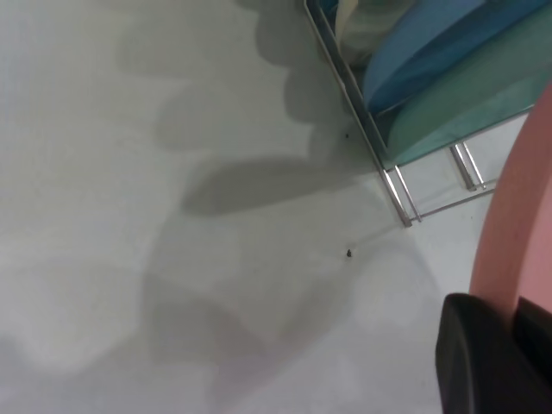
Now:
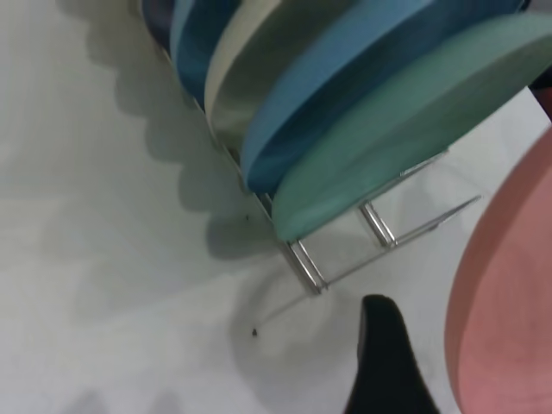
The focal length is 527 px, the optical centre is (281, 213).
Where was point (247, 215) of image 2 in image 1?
[347, 134]
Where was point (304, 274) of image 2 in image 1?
[396, 204]
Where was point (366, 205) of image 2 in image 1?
[457, 145]
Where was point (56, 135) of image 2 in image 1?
[172, 16]
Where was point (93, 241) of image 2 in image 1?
[205, 135]
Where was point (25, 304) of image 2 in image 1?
[140, 186]
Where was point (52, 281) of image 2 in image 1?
[166, 168]
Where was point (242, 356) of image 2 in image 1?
[336, 276]
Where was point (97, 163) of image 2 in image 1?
[211, 53]
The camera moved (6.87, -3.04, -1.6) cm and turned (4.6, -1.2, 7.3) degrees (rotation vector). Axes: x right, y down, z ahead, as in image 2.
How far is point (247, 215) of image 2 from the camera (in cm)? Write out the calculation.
Same point in image 1: (347, 134)
Lens distortion: small
Without the rotation = (347, 134) rotated by (-4.6, 1.2, -7.3) degrees = (350, 168)
Shift in x = 350 - 247 = 103 px
Pixels from centre = 350 - 281 = 69 px
Depth = (focal length · move right - pixels from centre · move ahead) / shift = (527 · 6.87 - 69 · (-1.6)) / 103 = (3620.49 - (-110.4)) / 103 = 3730.89 / 103 = 36.2 cm
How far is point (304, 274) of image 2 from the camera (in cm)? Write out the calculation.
Same point in image 1: (396, 204)
Lens distortion: small
Without the rotation = (396, 204) rotated by (-4.6, 1.2, -7.3) degrees = (408, 231)
Shift in x = 408 - 304 = 104 px
Pixels from centre = 408 - 281 = 127 px
Depth = (focal length · move right - pixels from centre · move ahead) / shift = (527 · 6.87 - 127 · (-1.6)) / 104 = (3620.49 - (-203.2)) / 104 = 3823.69 / 104 = 36.8 cm
